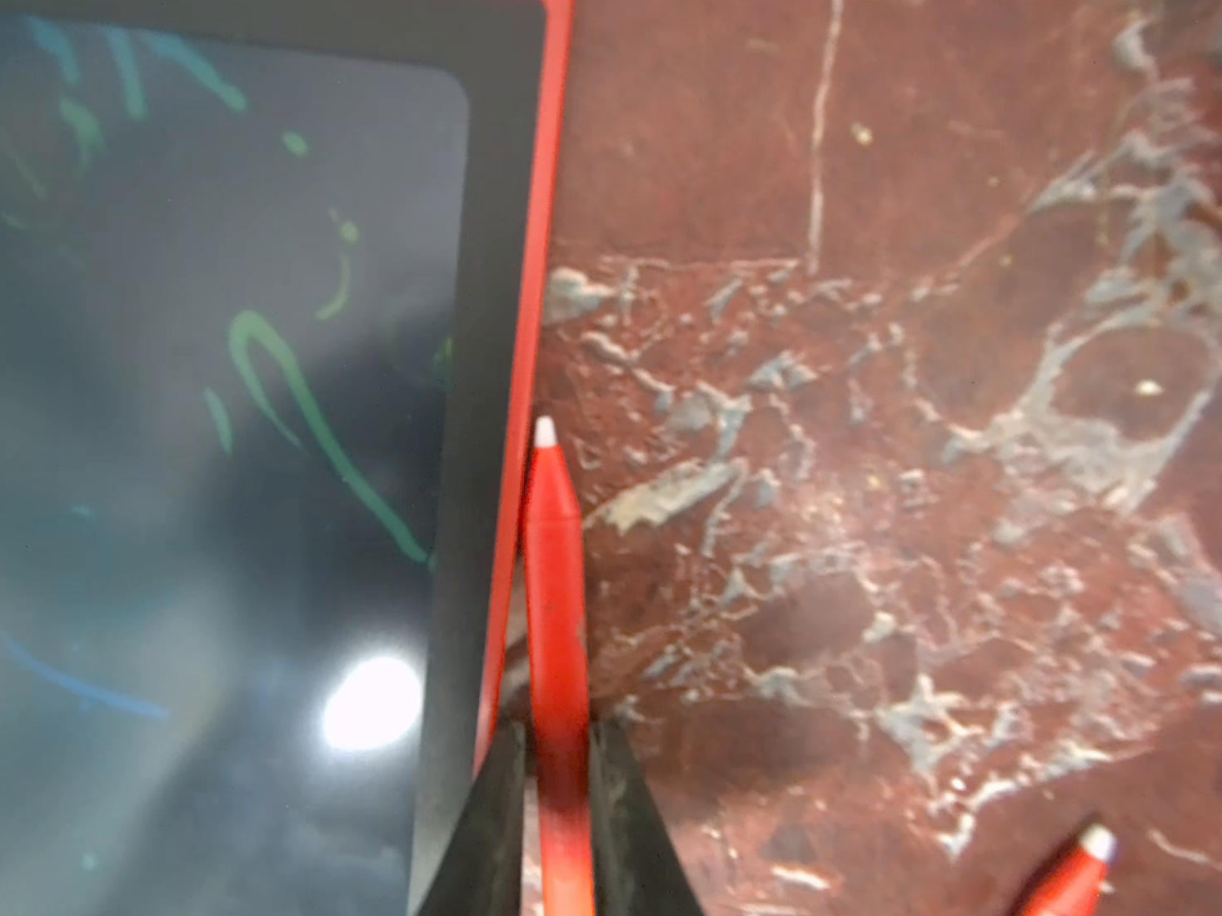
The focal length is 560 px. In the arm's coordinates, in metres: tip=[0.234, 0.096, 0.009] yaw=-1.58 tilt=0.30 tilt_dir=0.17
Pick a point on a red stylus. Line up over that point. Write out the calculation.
Red stylus: at (551, 523)
Going straight down, the gripper lands at: (555, 750)
Error right in the picture ~ 0.000 m
Error up in the picture ~ 0.039 m
Picture right, in the arm's axes = (cos(yaw), sin(yaw)) = (cos(-1.58), sin(-1.58)) = (-0.009, -1.000)
Picture up, in the arm's axes = (-sin(yaw), cos(yaw)) = (1.000, -0.009)
Move = error right * picture right + error up * picture up = 0.000 * (-0.009, -1.000) + 0.039 * (1.000, -0.009) = (0.039, 0.000) m
New position = tip + move = (0.234, 0.096) + (0.039, 0.000) = (0.273, 0.096) m
Length of the move = sqrt(0.039**2 + 0.000**2) = 0.039 m
Lined up to begin with (within 0.02 m)? 0.039 >= 0.02, so no
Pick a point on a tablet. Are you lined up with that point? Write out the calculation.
Tablet: at (157, 193)
Going straight down, the gripper lands at: (555, 750)
Error right in the picture ~ -0.054 m
Error up in the picture ~ 0.083 m
Picture right, in the arm's axes = (cos(yaw), sin(yaw)) = (cos(-1.58), sin(-1.58)) = (-0.009, -1.000)
Picture up, in the arm's axes = (-sin(yaw), cos(yaw)) = (1.000, -0.009)
Move = error right * picture right + error up * picture up = -0.054 * (-0.009, -1.000) + 0.083 * (1.000, -0.009) = (0.083, 0.053) m
New position = tip + move = (0.234, 0.096) + (0.083, 0.053) = (0.317, 0.149) m
Length of the move = sqrt(0.083**2 + 0.053**2) = 0.098 m
Lined up (within 0.02 m)? 0.098 >= 0.02, so no
